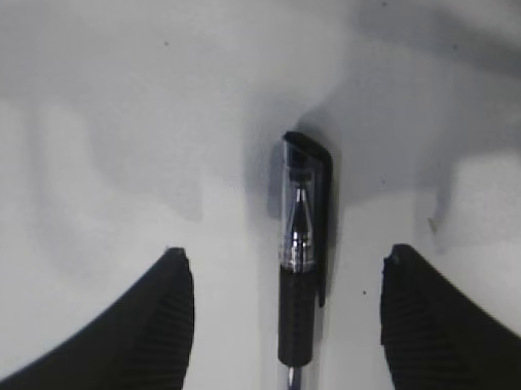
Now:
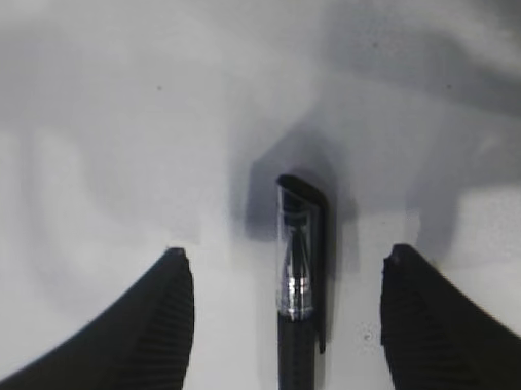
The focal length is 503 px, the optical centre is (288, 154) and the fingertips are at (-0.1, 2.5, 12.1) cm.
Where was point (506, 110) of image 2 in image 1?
[508, 73]
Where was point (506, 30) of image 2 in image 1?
out of view
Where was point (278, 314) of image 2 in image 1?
[281, 267]
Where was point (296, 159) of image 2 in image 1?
[302, 117]
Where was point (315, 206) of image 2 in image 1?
[320, 163]
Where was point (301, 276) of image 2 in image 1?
[304, 230]
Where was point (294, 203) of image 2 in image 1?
[299, 159]
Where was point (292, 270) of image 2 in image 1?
[296, 224]
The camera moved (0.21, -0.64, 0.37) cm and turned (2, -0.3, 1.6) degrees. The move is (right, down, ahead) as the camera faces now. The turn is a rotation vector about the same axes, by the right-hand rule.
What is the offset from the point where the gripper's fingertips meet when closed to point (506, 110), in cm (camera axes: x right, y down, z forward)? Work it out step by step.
In image 1: (508, 73)
Lens distortion: small
With the camera's turn undone = (508, 73) rotated by (-2, 0.3, -1.6) degrees = (508, 85)
Shift in y = 85 - 110 = -25 px
Pixels from centre = 85 - 154 = -69 px
Depth = (focal length * move down - pixels from centre * move ahead) / shift = (503 * (-0.64) - (-69) * 0.37) / (-25) = (-321.92 - (-25.53)) / (-25) = -296.39 / (-25) = 11.9 cm
Right of the camera = (x - centre x) * depth / focal length = (506 - 288) * 11.9 / 503 = 5.2 cm
Down from the camera = (y - centre y) * depth / focal length = (110 - 154) * 11.9 / 503 = -1.0 cm
Offset = (right, down, depth) - fingertips = (5.2, -1.0, 11.9) - (-0.1, 2.5, 12.1) = (5.3, -3.5, -0.2) cm
Between the fingers? no
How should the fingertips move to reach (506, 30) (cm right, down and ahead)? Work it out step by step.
In image 1: out of view, so can't triangulate
Depth ~ 11.4 cm
Right of the camera = (x - centre x) * depth / focal length = (506 - 288) * 11.4 / 503 = 4.9 cm
Down from the camera = (y - centre y) * depth / focal length = (30 - 154) * 11.4 / 503 = -2.8 cm
Offset = (right, down, depth) - fingertips = (4.9, -2.8, 11.4) - (-0.1, 2.5, 12.1) = (5.0, -5.3, -0.7) cm
Between the fingers? no
